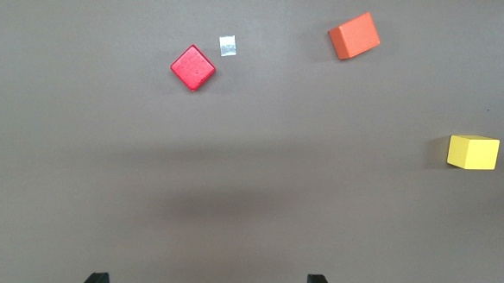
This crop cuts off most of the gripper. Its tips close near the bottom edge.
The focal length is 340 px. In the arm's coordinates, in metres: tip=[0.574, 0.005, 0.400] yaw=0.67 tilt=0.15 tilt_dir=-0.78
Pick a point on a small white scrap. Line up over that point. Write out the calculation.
Small white scrap: pixel (229, 40)
Where the gripper would land: (219, 135)
Gap right in the picture ≈ 0.018 m
Gap up in the picture ≈ 0.153 m
Picture right, in the arm's axes = (cos(yaw), sin(yaw)) = (cos(0.67), sin(0.67)) = (0.784, 0.621)
Picture up, in the arm's axes = (-sin(yaw), cos(yaw)) = (-0.621, 0.784)
Move = gap right · picture right + gap up · picture up = 0.018 · (0.784, 0.621) + 0.153 · (-0.621, 0.784) = (-0.081, 0.131) m
New position = tip + move = (0.574, 0.005) + (-0.081, 0.131) = (0.493, 0.136) m
Length of the move = √((-0.081)² + 0.131²) = 0.154 m
Lined up before moving (within 0.02 m)? 0.154 ≥ 0.02, so no
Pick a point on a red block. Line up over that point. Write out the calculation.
Red block: pixel (192, 67)
Where the gripper would land: (219, 135)
Gap right in the picture ≈ -0.038 m
Gap up in the picture ≈ 0.110 m
Picture right, in the arm's axes = (cos(yaw), sin(yaw)) = (cos(0.67), sin(0.67)) = (0.784, 0.621)
Picture up, in the arm's axes = (-sin(yaw), cos(yaw)) = (-0.621, 0.784)
Move = gap right · picture right + gap up · picture up = -0.038 · (0.784, 0.621) + 0.110 · (-0.621, 0.784) = (-0.098, 0.063) m
New position = tip + move = (0.574, 0.005) + (-0.098, 0.063) = (0.476, 0.068) m
Length of the move = √((-0.098)² + 0.063²) = 0.117 m
Lined up before moving (within 0.02 m)? 0.117 ≥ 0.02, so no
